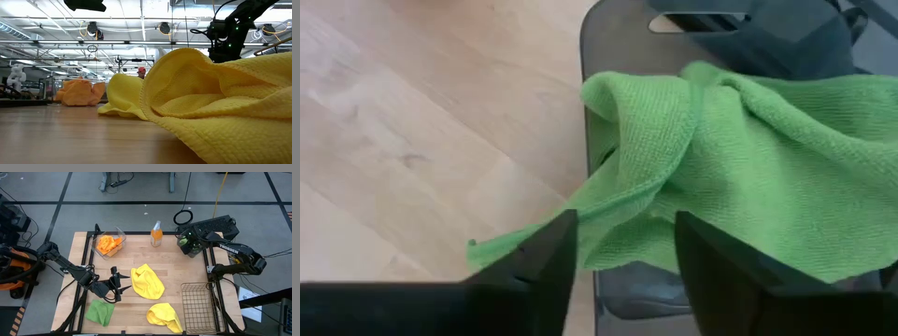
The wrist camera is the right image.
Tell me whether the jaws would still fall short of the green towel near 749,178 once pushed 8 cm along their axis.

nope

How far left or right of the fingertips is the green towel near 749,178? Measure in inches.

2.4 in right to line up with the green towel near 749,178.

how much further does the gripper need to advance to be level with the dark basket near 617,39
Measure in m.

I'd say 0.148 m.

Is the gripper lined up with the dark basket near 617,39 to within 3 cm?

nope

